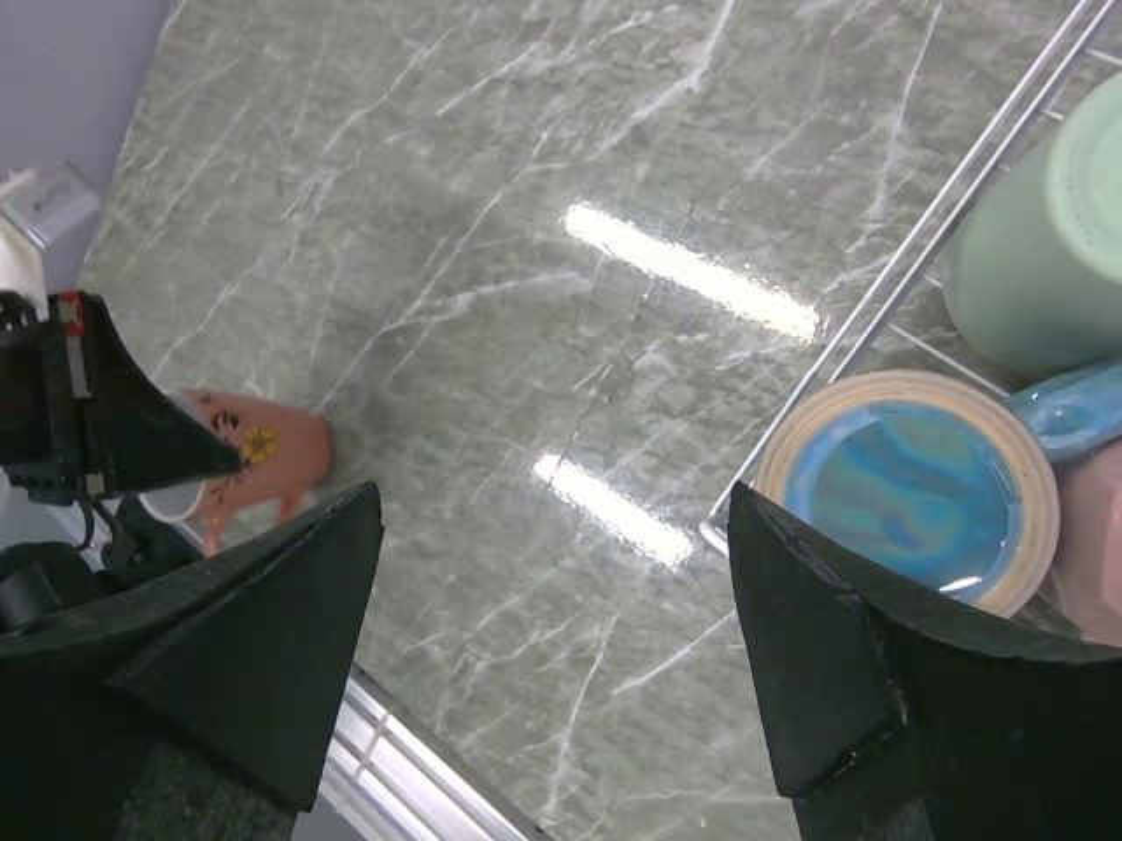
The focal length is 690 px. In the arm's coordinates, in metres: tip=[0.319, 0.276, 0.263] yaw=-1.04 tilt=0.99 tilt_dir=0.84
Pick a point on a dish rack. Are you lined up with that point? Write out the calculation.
Dish rack: at (898, 307)
Where the gripper would land if lowered vertically: (761, 468)
Offset right in the image: about 0.070 m
Offset up in the image: about 0.083 m
Image right, in the arm's axes = (cos(yaw), sin(yaw)) = (cos(-1.04), sin(-1.04)) = (0.506, -0.862)
Image up, in the arm's axes = (-sin(yaw), cos(yaw)) = (0.862, 0.506)
Move = offset right * image right + offset up * image up = 0.070 * (0.506, -0.862) + 0.083 * (0.862, 0.506) = (0.107, -0.018) m
Target = tip + move = (0.319, 0.276) + (0.107, -0.018) = (0.426, 0.258) m
Distance to move = sqrt(0.107^2 + (-0.018)^2) = 0.109 m
Lined up (within 0.02 m)? 0.109 >= 0.02, so no
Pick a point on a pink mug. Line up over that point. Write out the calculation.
Pink mug: at (283, 442)
Where the gripper would land if lowered vertically: (761, 468)
Offset right in the image: about -0.298 m
Offset up in the image: about 0.015 m
Image right, in the arm's axes = (cos(yaw), sin(yaw)) = (cos(-1.04), sin(-1.04)) = (0.506, -0.862)
Image up, in the arm's axes = (-sin(yaw), cos(yaw)) = (0.862, 0.506)
Move = offset right * image right + offset up * image up = -0.298 * (0.506, -0.862) + 0.015 * (0.862, 0.506) = (-0.138, 0.264) m
Target = tip + move = (0.319, 0.276) + (-0.138, 0.264) = (0.181, 0.540) m
Distance to move = sqrt((-0.138)^2 + 0.264^2) = 0.298 m
Lined up before the move (within 0.02 m)? 0.298 >= 0.02, so no
